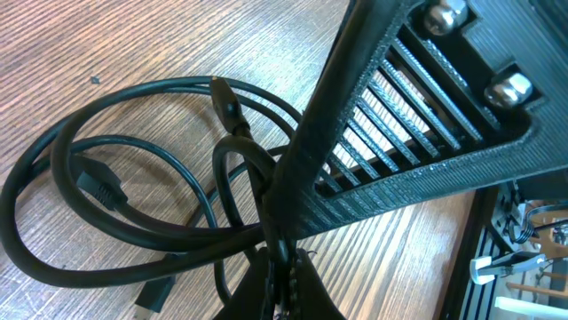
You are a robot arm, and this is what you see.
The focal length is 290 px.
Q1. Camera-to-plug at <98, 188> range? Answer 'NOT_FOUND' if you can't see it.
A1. 0.136 m.

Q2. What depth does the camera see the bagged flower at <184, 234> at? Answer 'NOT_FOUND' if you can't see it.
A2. NOT_FOUND

